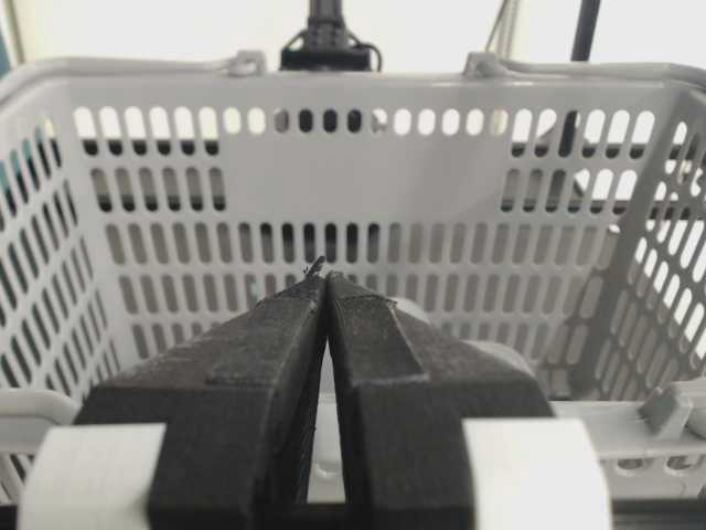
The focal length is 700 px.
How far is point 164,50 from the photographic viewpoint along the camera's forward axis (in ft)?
3.519

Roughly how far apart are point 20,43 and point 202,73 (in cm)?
82.4

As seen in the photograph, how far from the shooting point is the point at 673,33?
3.651 feet

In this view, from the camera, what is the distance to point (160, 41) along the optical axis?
106.5 cm

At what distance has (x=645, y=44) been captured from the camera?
44.16 inches

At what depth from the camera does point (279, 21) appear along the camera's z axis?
1.048 meters

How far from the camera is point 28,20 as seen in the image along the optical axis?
104.1 centimetres

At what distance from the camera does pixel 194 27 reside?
3.454 ft

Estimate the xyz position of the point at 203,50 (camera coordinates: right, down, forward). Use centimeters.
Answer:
(-20.9, -32.1, 107.2)

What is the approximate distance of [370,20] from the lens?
3.446 feet

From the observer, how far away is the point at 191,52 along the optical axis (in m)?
1.075

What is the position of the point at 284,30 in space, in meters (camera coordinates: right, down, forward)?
(-0.085, -0.346, 1.056)

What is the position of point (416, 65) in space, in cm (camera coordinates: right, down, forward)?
(11.9, -30.3, 109.2)
